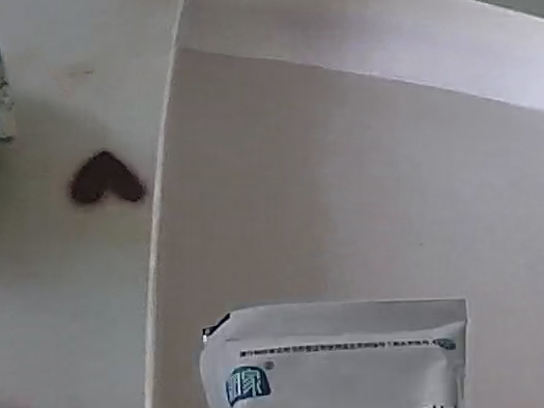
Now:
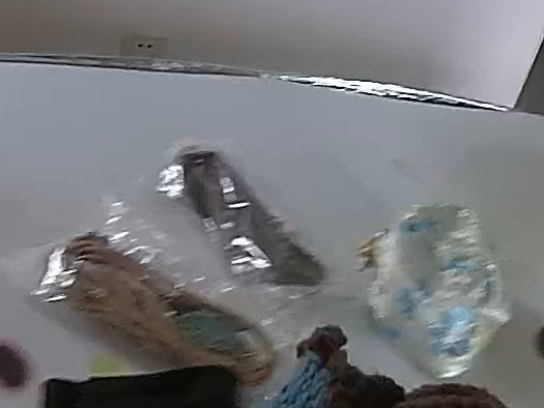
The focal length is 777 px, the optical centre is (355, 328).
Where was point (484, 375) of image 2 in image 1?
out of view
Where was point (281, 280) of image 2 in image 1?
out of view
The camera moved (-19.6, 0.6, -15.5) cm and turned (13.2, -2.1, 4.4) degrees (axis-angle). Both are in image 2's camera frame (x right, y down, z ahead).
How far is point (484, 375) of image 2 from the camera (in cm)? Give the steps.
Same point in image 1: out of view, so can't triangulate
Depth by eye ≈ 40.1 cm
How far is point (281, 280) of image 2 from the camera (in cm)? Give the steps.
Same point in image 1: out of view, so can't triangulate
Depth by eye ≈ 39.1 cm
